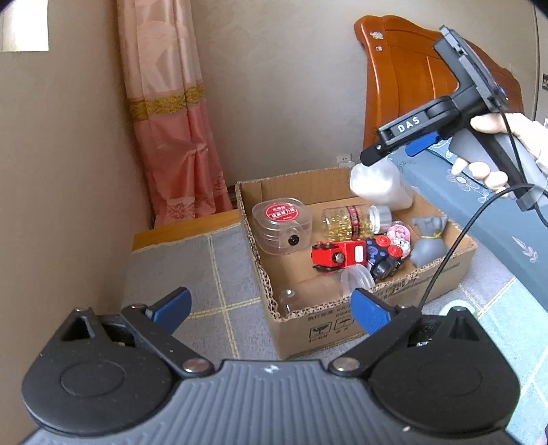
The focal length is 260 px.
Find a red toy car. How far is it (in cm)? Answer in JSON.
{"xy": [337, 255], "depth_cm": 26.7}
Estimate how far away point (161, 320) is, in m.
0.102
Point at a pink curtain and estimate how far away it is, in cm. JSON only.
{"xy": [171, 120], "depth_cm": 59.6}
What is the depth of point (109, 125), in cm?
45.8
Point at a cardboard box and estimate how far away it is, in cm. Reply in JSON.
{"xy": [305, 332], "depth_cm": 20.1}
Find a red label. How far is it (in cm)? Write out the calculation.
Position in the image: (282, 212)
Opposite edges: (264, 212), (298, 212)
Apparent size = 298 − 264 = 34 px
Actual size ≈ 4.4 cm
Distance = focal length × actual size ÷ apparent size = 260 × 4.4 ÷ 34 = 33.6 cm
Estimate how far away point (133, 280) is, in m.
0.318
